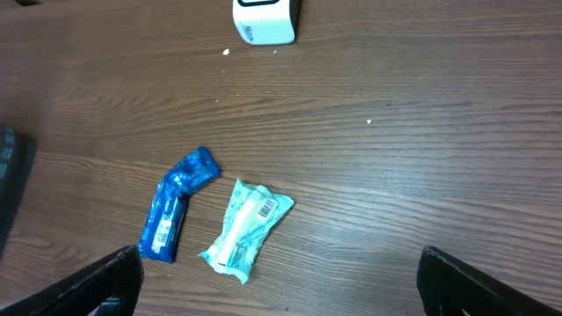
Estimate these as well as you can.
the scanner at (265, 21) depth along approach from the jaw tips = 15.0 in
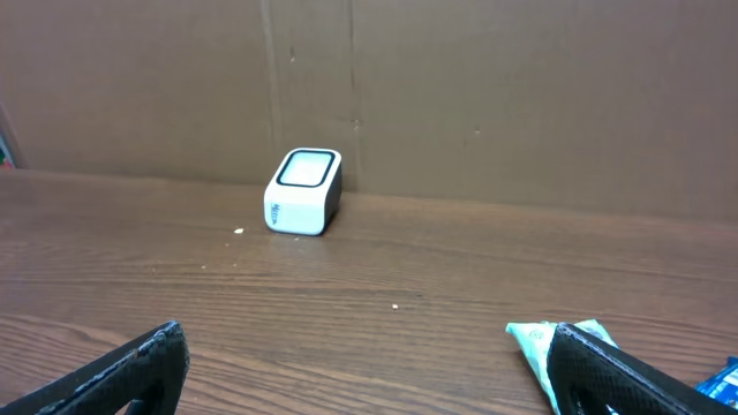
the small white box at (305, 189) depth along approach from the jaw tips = 15.9 in
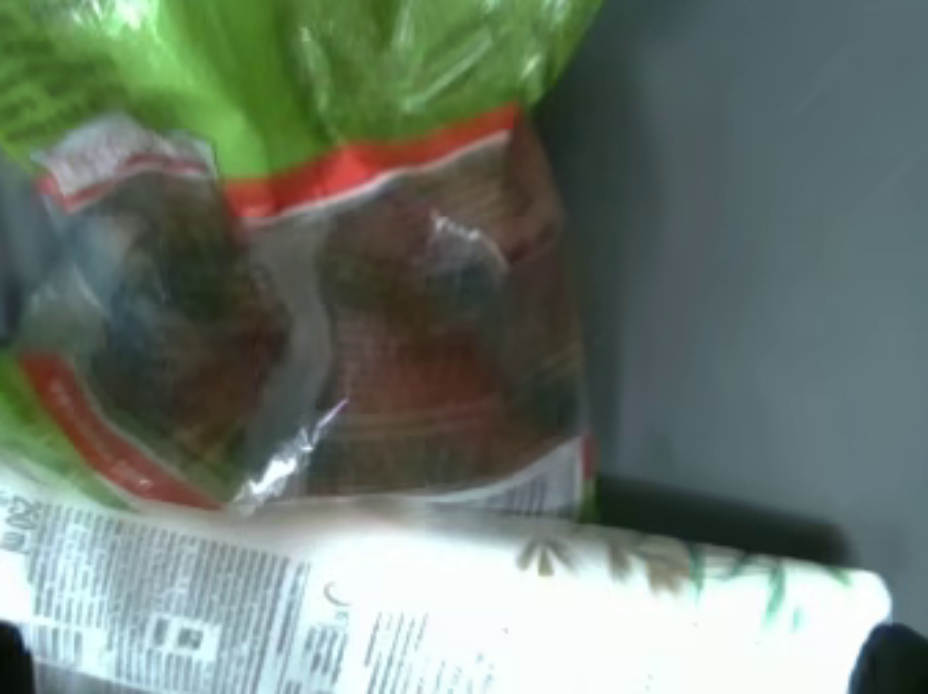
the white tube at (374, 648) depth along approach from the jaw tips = 2.2 in
